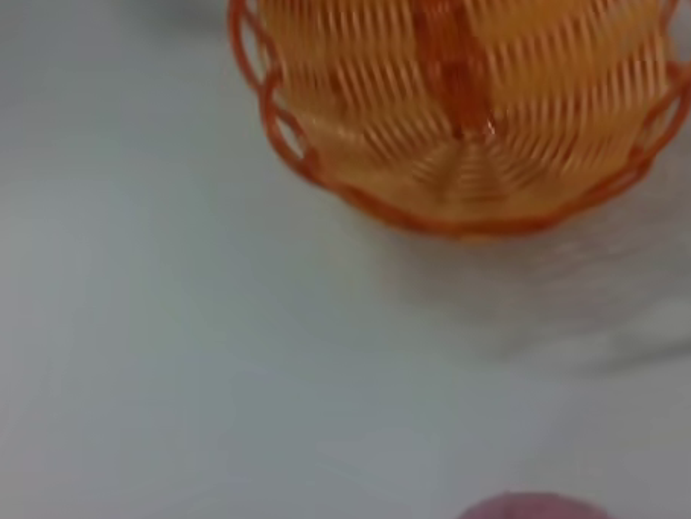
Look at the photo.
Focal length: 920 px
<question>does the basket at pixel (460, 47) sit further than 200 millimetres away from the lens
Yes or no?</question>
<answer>yes</answer>
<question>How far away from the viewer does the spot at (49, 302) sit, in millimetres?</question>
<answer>281 millimetres</answer>
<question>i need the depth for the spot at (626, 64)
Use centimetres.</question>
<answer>25.9 centimetres</answer>
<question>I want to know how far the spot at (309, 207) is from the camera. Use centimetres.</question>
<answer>28.4 centimetres</answer>
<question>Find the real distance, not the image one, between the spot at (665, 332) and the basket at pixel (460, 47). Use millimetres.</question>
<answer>105 millimetres</answer>
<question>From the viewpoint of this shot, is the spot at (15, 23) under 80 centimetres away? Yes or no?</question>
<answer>yes</answer>
